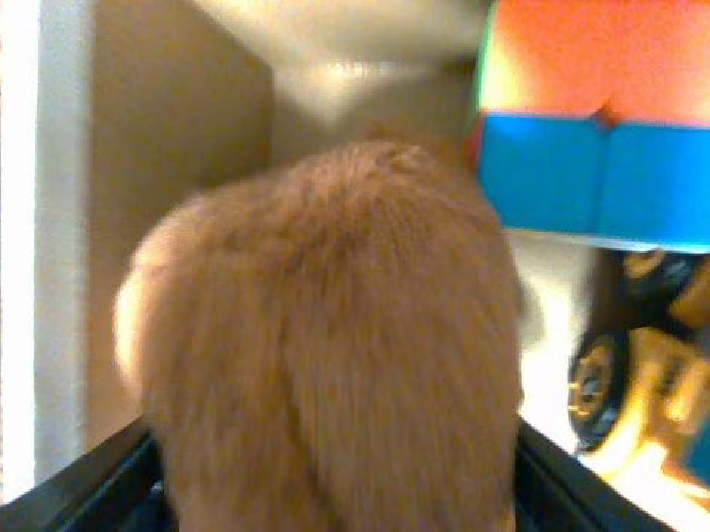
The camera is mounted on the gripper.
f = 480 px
> Self-check: in my camera frame, up or down to aim at the brown furry toy @ (x=321, y=325)? Answer in a sentence.
In image space, the end effector points at the brown furry toy @ (x=321, y=325) after moving up.
> If I wanted my jaws lined up with the brown furry toy @ (x=321, y=325), how far would I slide sideways? Answer in a sentence.
The left-right offset of the brown furry toy @ (x=321, y=325) with respect to the end effector is 0.001 meters left.
